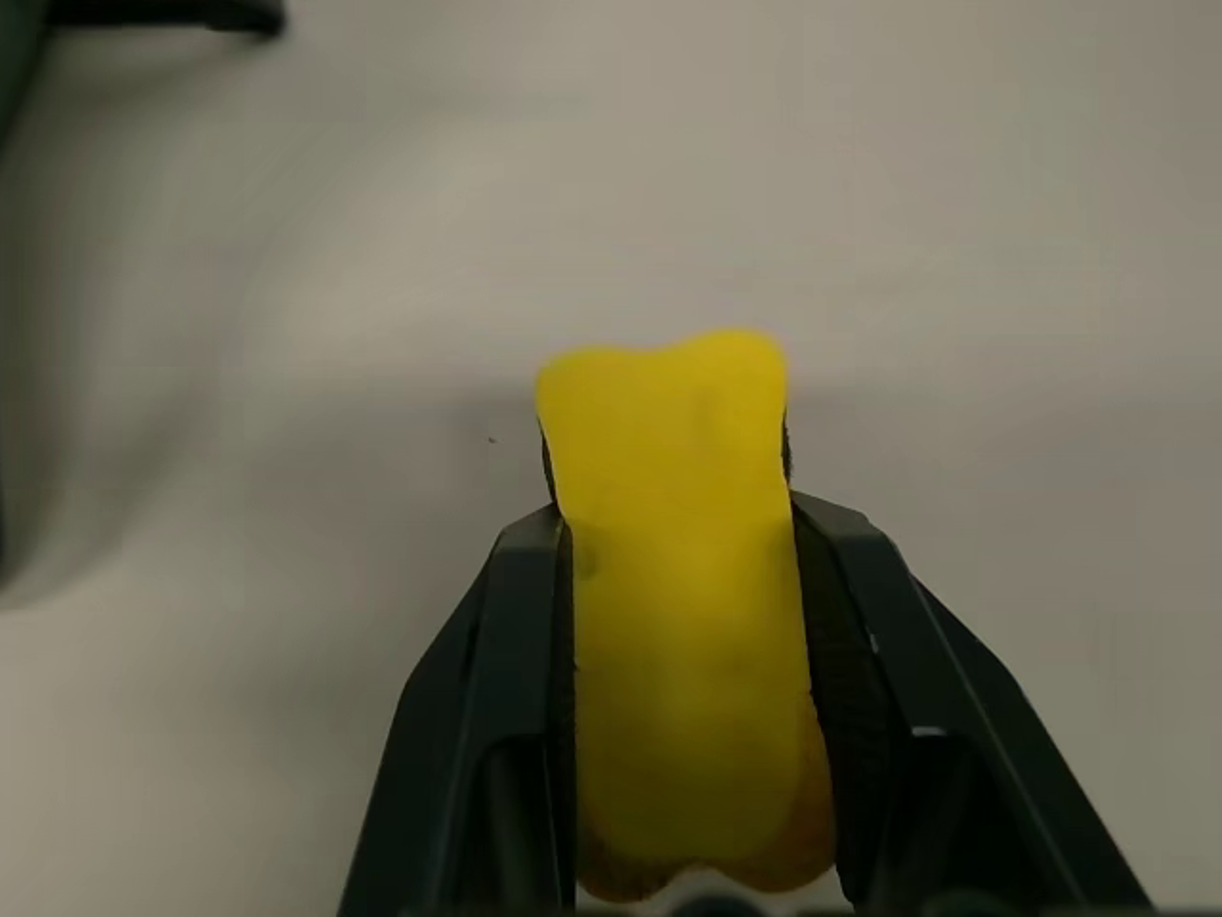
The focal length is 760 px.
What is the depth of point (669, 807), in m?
0.080
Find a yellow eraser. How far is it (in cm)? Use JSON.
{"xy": [678, 614], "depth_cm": 8.7}
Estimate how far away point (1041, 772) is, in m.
0.059
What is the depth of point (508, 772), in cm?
6.2
